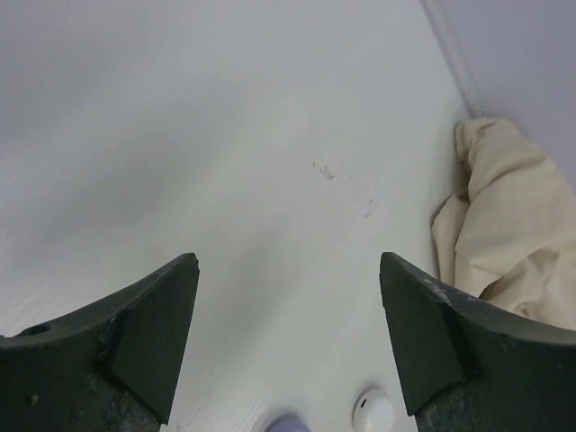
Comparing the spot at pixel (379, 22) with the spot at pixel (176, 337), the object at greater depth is the spot at pixel (379, 22).
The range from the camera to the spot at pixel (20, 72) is 0.19 m.
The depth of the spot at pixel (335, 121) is 0.33 m.
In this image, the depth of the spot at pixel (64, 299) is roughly 0.20 m.
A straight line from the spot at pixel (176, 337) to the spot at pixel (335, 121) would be 0.26 m long.
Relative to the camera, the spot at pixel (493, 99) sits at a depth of 0.45 m.
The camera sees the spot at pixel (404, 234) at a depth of 0.39 m.
